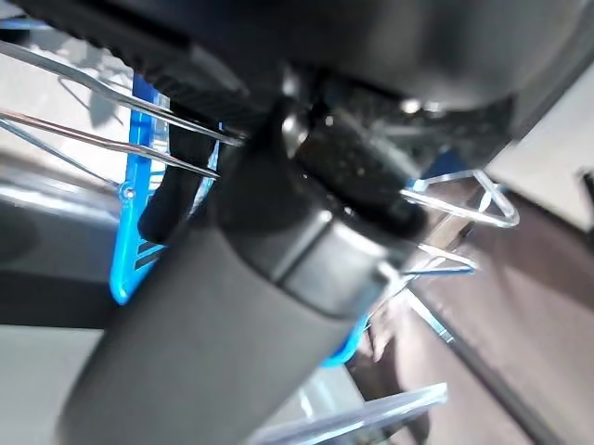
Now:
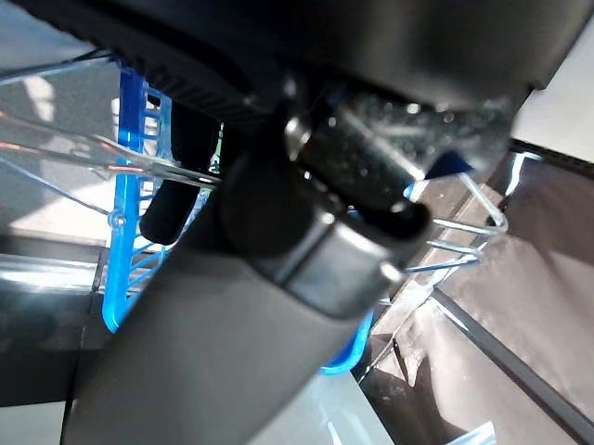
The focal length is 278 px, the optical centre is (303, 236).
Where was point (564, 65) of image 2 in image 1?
[539, 125]
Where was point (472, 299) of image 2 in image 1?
[437, 295]
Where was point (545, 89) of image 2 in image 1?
[521, 140]
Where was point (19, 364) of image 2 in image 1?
[90, 292]
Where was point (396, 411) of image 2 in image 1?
[362, 379]
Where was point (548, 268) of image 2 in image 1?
[498, 276]
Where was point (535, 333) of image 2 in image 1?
[482, 325]
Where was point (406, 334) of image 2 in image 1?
[380, 317]
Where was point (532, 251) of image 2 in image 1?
[488, 262]
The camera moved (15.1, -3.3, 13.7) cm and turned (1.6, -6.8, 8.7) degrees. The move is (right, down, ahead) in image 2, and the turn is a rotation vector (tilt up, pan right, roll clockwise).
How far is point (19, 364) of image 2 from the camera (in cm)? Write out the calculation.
In image 1: (90, 292)
Lens distortion: too large to triangulate
Estimated depth ≈ 46.3 cm
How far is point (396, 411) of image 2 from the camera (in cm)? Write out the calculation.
In image 1: (362, 379)
Lens distortion: small
Without the rotation = (362, 379) rotated by (-1.6, 6.8, -8.7) degrees = (422, 381)
Parallax in y = 381 - 411 = -30 px
Pixels from centre = 381 - 236 = 145 px
Depth = (focal length · move down - pixels from centre · move ahead) / parallax = (278 · (-3.3) - 145 · 13.7) / (-30) = (-917.4 - 1986.5) / (-30) = -2903.9 / (-30) = 96.8 cm
